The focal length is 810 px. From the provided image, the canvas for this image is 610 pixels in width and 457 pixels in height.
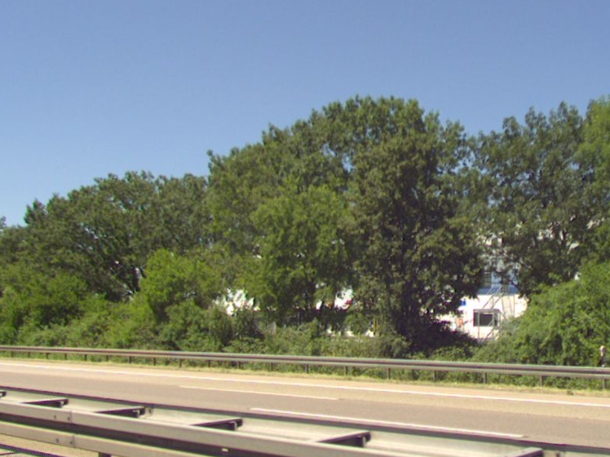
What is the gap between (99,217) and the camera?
6412 cm

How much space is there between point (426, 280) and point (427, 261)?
950 mm

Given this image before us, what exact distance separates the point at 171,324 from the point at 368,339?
12.0 m

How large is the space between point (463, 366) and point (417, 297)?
539 cm

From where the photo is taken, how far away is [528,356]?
26.5 meters

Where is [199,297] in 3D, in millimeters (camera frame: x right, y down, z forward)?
(-5743, 3733, 45036)

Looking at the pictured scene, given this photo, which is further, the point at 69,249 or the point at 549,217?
the point at 69,249

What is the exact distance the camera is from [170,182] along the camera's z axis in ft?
234

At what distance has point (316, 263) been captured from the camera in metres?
41.2

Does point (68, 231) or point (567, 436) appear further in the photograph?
point (68, 231)

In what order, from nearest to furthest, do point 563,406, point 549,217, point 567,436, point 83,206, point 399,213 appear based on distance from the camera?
point 567,436, point 563,406, point 399,213, point 549,217, point 83,206

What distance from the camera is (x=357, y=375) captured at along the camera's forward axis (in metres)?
31.1

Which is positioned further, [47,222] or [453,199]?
[47,222]

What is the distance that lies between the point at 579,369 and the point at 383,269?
9.26 m

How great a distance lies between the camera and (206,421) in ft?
42.8

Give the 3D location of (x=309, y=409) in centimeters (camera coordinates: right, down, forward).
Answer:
(10, 351, 1600)

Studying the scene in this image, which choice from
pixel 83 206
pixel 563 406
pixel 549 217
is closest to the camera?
pixel 563 406

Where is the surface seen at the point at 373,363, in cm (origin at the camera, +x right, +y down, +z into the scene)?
(240, 458, 2790)

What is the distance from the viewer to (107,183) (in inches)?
2730

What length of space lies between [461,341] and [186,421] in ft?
66.7

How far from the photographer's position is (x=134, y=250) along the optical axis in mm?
74726

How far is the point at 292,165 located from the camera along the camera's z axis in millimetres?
51146

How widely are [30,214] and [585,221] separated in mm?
46208
